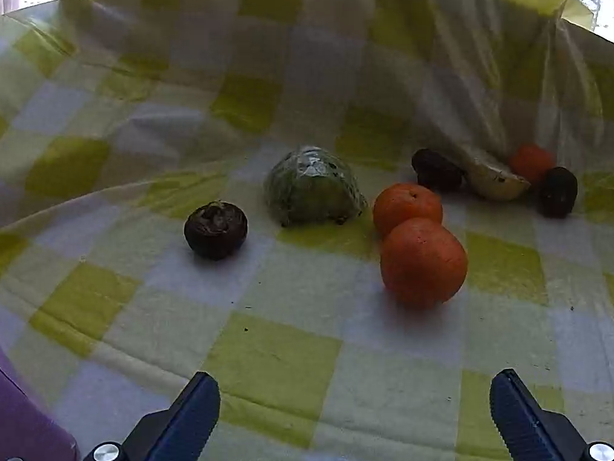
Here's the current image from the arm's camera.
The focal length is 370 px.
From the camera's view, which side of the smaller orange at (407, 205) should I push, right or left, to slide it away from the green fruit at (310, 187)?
Left.
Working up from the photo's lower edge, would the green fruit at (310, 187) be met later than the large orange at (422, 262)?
Yes.
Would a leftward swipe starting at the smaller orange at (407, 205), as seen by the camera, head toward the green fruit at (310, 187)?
Yes.
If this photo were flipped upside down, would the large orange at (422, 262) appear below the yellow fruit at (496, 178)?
No.
